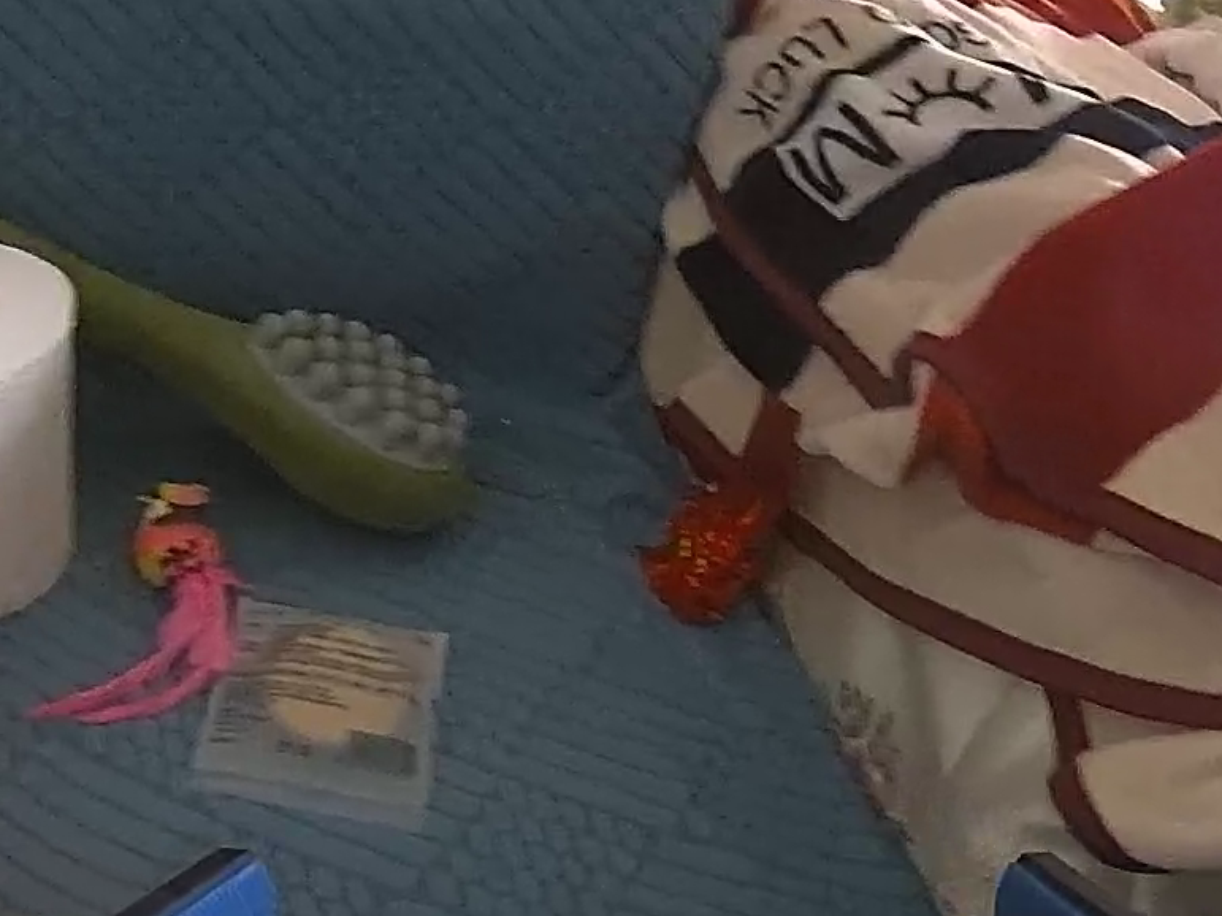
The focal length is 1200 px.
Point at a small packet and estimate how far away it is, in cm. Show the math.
Location: (327, 706)
Edge pixels: (213, 693), (433, 733)
Span in the image = √((433 − 213)² + (733 − 693)²) = 224 px
Actual span ≈ 7.7 cm
Distance = focal length × actual span ÷ span in the image = 1200 × 7.7 ÷ 224 = 41.2 cm
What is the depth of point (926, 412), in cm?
38.2
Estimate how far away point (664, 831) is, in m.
0.416
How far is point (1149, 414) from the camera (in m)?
0.366
